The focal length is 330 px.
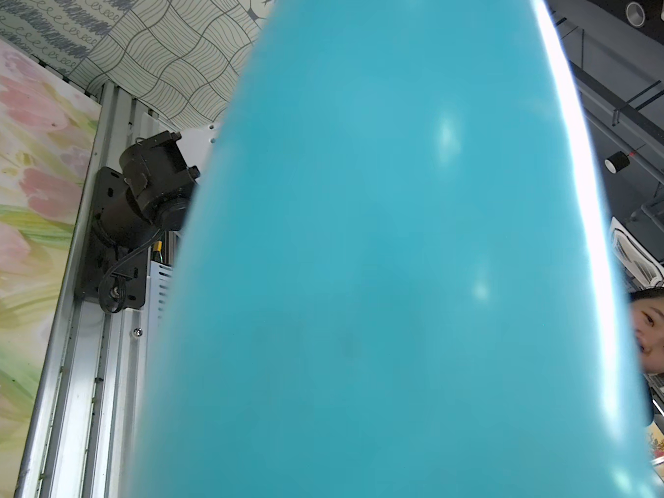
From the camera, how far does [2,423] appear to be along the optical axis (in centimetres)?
30.3

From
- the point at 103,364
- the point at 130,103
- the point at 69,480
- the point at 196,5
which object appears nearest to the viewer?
the point at 69,480

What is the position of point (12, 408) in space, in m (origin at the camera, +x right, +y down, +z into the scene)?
(-0.260, 0.123, 0.312)

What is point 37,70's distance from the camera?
1.673 feet

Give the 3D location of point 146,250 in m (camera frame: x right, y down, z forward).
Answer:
(-0.248, 0.001, 0.485)

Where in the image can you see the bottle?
(391,255)

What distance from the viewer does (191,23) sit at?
582mm

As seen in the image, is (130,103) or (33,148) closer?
(33,148)

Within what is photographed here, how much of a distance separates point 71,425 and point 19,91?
401 millimetres

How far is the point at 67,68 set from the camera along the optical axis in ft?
1.977

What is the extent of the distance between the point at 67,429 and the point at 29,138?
1.080 feet

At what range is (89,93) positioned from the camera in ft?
1.985

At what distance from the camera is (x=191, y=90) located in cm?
66.9

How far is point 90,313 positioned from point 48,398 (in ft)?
0.294

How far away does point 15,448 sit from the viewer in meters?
0.302

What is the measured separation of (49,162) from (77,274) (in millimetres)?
150

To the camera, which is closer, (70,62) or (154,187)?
(154,187)

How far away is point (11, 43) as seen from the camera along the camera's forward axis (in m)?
0.529
